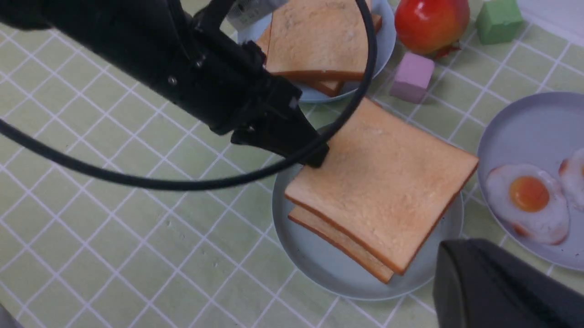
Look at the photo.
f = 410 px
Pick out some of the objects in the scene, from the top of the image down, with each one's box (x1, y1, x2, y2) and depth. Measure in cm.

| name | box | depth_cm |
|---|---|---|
| green cube | [476, 0, 523, 45] | 45.6 |
| gray plate | [237, 0, 396, 103] | 48.7 |
| pink cube | [390, 53, 434, 103] | 43.7 |
| gray plate | [478, 92, 584, 271] | 44.0 |
| fried egg | [485, 164, 570, 245] | 40.8 |
| gray plate | [272, 165, 464, 301] | 40.6 |

